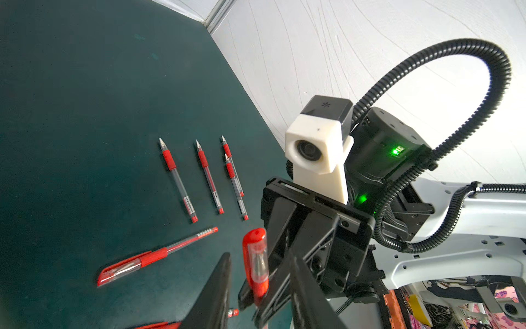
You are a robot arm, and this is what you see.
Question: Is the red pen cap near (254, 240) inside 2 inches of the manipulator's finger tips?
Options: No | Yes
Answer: Yes

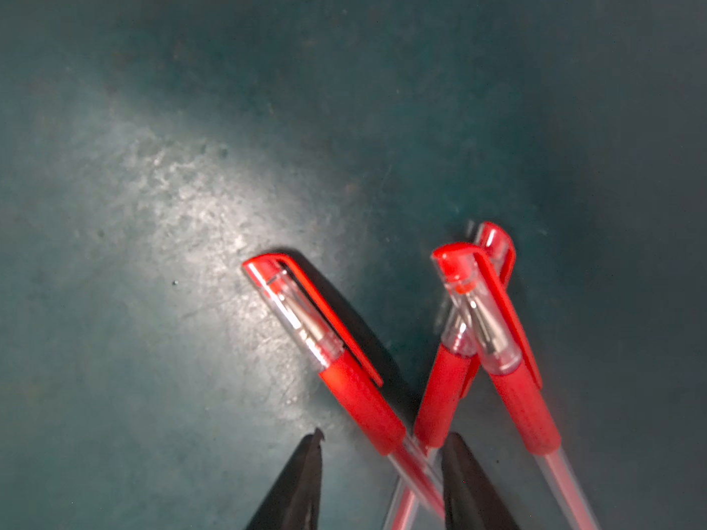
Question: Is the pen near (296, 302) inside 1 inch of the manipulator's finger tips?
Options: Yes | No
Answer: No

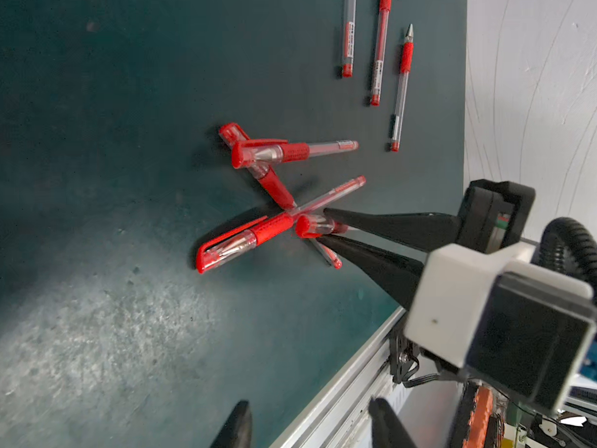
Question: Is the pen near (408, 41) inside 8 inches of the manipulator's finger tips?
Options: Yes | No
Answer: No

